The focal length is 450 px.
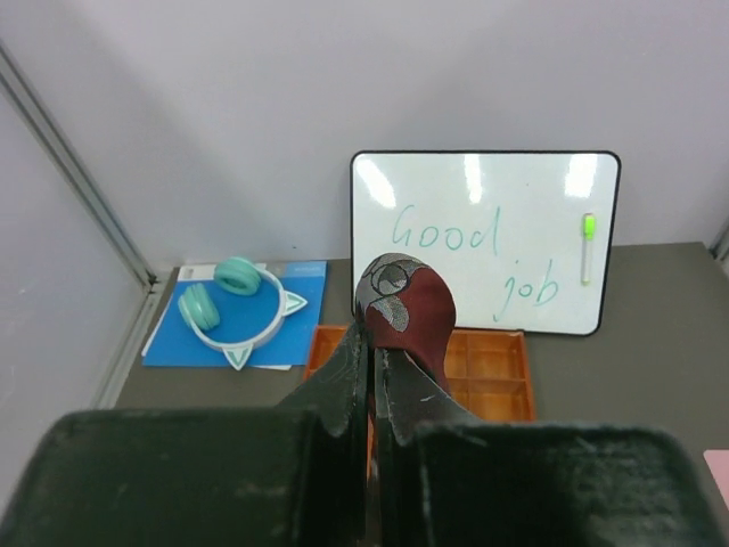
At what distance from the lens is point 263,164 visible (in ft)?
2.56

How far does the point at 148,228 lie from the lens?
892 millimetres

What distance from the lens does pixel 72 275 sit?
0.78 metres

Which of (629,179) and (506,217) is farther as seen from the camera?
(629,179)

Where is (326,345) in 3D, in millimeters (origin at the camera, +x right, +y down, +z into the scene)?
(-77, 125, 779)

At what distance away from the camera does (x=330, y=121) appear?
0.72m

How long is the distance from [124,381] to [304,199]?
0.46 metres

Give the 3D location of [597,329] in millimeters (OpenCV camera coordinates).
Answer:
(382, 94, 744)

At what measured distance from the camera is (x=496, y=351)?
0.74m

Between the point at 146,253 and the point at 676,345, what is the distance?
1.02m

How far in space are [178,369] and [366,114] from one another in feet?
1.79

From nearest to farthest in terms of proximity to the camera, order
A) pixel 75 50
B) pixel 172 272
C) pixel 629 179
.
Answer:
pixel 75 50
pixel 629 179
pixel 172 272

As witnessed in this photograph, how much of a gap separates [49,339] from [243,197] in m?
0.40

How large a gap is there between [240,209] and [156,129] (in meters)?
0.20

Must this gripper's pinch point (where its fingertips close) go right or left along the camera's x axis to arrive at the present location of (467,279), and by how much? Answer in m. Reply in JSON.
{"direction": "right", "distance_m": 0.163}

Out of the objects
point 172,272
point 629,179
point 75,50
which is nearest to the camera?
point 75,50

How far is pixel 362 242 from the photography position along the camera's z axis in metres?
0.77

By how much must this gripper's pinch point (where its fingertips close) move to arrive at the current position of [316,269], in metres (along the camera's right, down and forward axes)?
(-0.112, -0.029, 0.766)

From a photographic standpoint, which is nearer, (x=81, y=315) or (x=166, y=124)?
(x=166, y=124)

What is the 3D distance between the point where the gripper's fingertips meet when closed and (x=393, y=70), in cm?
60.2

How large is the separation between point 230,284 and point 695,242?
933 millimetres

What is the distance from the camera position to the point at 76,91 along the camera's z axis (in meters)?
0.69

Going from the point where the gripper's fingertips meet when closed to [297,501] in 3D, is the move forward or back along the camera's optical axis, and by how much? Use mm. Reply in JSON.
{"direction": "back", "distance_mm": 113}

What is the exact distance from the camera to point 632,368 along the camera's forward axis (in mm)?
713

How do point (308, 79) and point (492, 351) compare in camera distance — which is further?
point (492, 351)

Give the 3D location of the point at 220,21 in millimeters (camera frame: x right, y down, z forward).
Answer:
(-208, -351, 612)

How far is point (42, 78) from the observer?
67.0 cm
